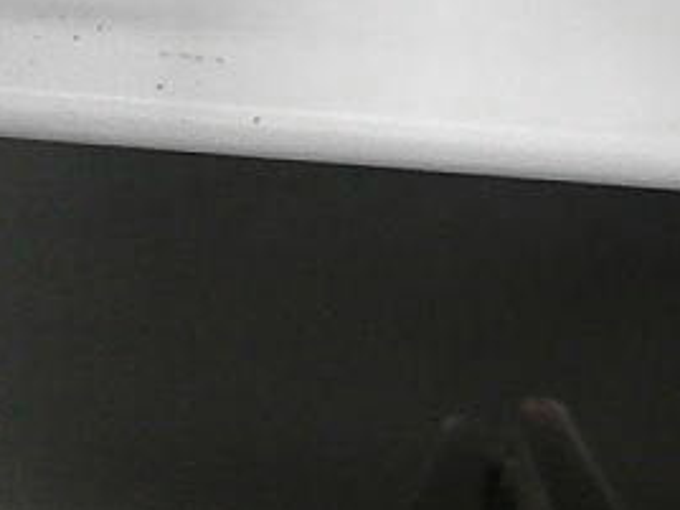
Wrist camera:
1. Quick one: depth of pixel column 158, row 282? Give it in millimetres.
1135mm
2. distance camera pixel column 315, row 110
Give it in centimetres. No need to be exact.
38cm
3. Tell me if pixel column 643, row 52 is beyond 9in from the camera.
yes
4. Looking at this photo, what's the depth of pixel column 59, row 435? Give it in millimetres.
1113mm
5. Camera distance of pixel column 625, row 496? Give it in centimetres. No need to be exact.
102cm
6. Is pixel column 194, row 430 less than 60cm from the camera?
no
